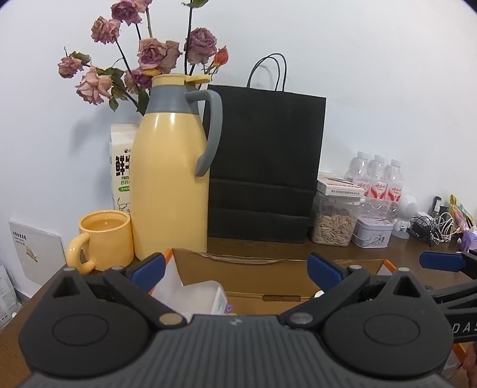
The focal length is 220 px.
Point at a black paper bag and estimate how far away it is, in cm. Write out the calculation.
Pixel: (262, 167)
Edges: (255, 241), (267, 90)
Apparent span = √((267 - 255)² + (241 - 90)²) = 151 px
Real span ≈ 32.7 cm
Depth = focal length × real span / apparent span = 220 × 32.7 / 151 = 47.6 cm
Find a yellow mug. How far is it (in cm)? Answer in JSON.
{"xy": [103, 238], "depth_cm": 29.5}
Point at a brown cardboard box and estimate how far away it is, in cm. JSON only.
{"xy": [268, 279], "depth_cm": 29.4}
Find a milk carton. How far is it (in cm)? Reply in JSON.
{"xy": [120, 170], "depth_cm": 38.9}
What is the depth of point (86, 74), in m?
0.285
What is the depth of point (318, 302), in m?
0.068
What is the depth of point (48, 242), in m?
0.642
